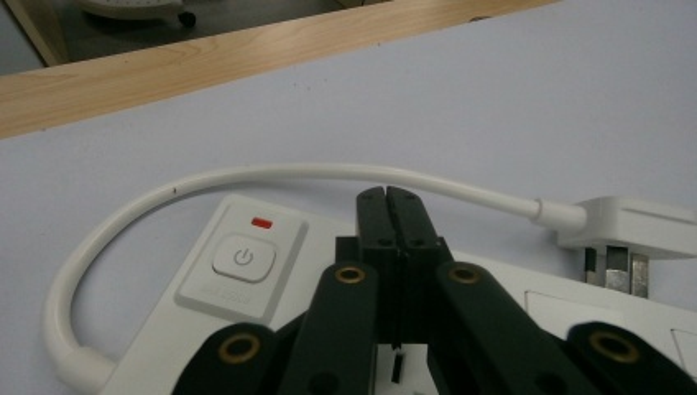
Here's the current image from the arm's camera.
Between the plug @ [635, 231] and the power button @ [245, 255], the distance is 132 mm.
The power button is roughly 18 mm across.
